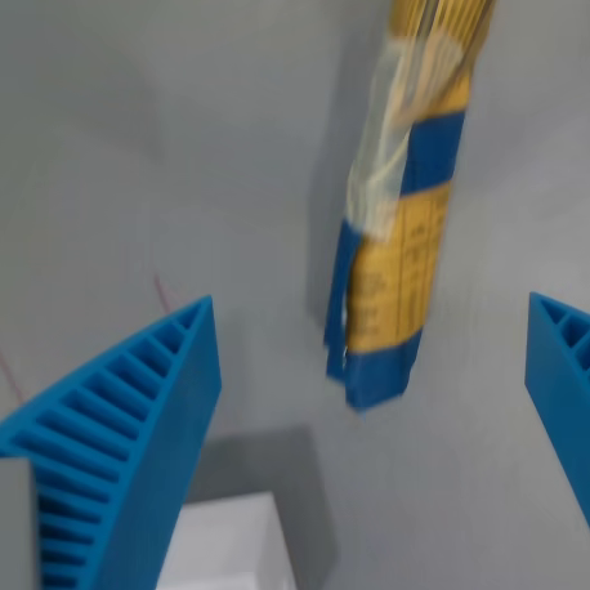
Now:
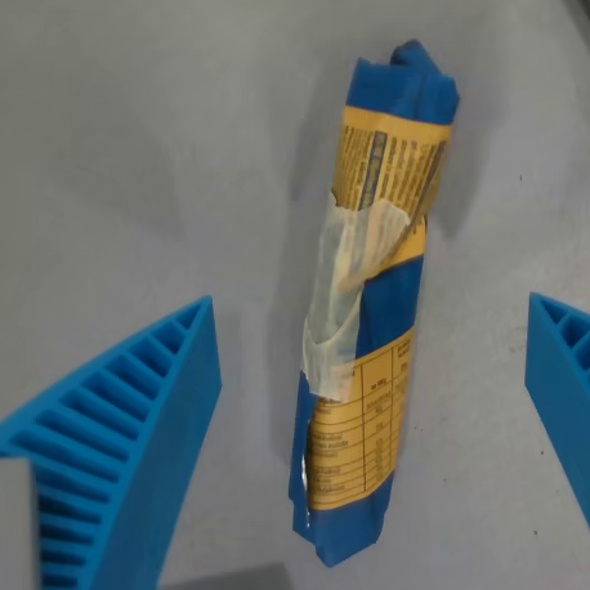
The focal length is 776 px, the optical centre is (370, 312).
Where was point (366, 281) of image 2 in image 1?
[414, 122]
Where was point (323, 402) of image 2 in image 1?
[367, 241]
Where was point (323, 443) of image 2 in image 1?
[364, 283]
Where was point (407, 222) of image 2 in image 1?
[459, 59]
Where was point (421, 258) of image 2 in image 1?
[463, 112]
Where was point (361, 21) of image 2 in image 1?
out of view
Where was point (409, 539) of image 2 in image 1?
[429, 405]
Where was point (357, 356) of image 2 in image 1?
[401, 195]
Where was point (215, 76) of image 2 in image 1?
out of view
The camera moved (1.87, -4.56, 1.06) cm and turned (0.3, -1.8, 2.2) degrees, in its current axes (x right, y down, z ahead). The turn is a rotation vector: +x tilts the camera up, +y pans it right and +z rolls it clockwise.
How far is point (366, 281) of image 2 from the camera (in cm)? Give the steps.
Match in image 1: (414, 122)
Lens distortion: small
Without the rotation = (414, 122) rotated by (-0.3, 1.8, -2.2) degrees = (431, 124)
Shift in y = 124 - 281 = -157 px
Pixels from centre = 124 - 312 = -188 px
Depth = (focal length × move down - pixels from centre × move ahead) / shift = (776 × (-4.56) - (-188) × 1.06) / (-157) = (-3538.56 - (-199.28)) / (-157) = -3339.28 / (-157) = 21.3 cm
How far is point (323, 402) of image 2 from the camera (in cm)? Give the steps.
Match in image 1: (367, 241)
Lens distortion: small
Without the rotation = (367, 241) rotated by (-0.3, 1.8, -2.2) degrees = (389, 245)
Shift in y = 245 - 402 = -157 px
Pixels from centre = 245 - 312 = -67 px
Depth = (focal length × move down - pixels from centre × move ahead) / shift = (776 × (-4.56) - (-67) × 1.06) / (-157) = (-3538.56 - (-71.02)) / (-157) = -3467.54 / (-157) = 22.1 cm
